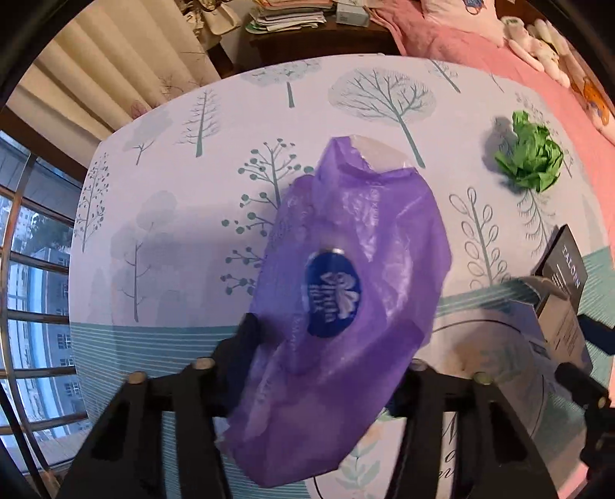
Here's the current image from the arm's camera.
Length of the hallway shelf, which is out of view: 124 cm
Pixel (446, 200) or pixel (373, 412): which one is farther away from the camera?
pixel (446, 200)
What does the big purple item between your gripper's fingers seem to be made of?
It seems to be made of thin, crinkly plastic.
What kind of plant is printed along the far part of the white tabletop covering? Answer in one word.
Trees
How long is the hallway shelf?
The hallway shelf is 124 cm long.
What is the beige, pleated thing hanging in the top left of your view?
A curtain
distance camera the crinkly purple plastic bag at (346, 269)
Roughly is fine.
roughly 84 mm
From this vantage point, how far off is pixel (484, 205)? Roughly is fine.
roughly 133 mm
